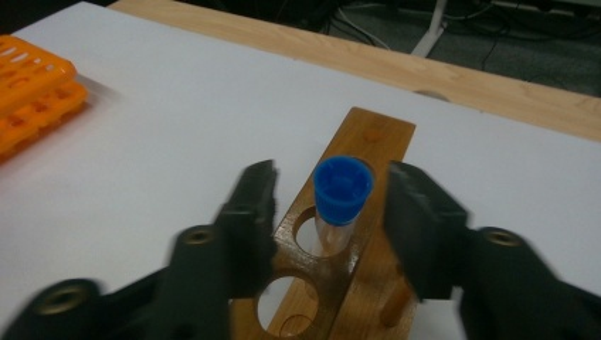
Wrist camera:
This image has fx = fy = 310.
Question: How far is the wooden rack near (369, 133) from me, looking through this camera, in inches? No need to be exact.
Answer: 6 in

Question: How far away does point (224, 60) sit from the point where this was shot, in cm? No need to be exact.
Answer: 36 cm

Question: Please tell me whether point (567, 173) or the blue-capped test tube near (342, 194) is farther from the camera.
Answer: point (567, 173)

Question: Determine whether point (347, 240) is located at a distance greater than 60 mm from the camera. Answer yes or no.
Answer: yes

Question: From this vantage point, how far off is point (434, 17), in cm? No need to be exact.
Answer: 143 cm

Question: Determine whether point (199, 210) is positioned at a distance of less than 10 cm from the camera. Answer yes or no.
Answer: no

